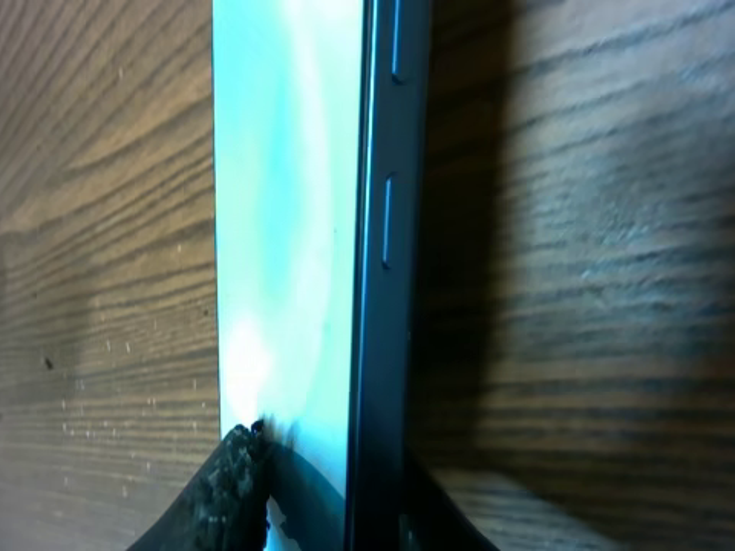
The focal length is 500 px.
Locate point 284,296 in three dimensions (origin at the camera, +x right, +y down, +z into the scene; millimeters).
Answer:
(-14, 3, 81)

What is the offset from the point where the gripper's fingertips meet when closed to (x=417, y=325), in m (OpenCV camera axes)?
(0.018, -0.024, 0.009)

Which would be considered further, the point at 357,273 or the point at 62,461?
the point at 62,461

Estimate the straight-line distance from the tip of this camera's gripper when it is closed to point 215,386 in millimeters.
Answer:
59

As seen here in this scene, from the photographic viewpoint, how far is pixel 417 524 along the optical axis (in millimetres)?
62

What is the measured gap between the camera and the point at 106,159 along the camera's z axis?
6.05 inches

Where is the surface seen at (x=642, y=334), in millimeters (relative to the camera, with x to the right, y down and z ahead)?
(44, 9, 82)

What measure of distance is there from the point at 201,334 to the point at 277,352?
0.07 m

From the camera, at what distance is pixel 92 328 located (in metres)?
0.17

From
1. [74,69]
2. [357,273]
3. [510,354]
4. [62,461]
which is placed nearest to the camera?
[357,273]

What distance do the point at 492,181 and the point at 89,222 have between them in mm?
140

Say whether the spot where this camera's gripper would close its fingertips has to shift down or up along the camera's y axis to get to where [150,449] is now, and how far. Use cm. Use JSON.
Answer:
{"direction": "down", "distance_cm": 2.6}

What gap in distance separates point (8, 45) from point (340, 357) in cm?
19.9

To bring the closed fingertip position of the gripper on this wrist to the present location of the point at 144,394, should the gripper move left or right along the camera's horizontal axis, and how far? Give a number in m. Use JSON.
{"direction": "left", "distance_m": 0.067}

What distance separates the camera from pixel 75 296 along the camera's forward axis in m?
0.18

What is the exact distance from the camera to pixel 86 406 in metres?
0.19

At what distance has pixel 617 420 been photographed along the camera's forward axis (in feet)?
0.28

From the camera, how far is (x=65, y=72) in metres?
0.16

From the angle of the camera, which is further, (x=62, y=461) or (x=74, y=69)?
(x=62, y=461)

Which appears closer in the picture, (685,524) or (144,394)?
(685,524)

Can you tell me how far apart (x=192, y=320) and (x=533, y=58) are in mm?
110

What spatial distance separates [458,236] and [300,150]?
0.118 feet

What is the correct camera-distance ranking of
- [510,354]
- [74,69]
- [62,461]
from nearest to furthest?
[510,354] < [74,69] < [62,461]

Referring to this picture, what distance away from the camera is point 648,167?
7.9 centimetres

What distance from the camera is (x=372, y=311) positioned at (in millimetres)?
66

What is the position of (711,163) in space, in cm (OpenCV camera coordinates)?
(4.9, -1.6, 7.5)

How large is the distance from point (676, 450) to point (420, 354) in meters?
0.04
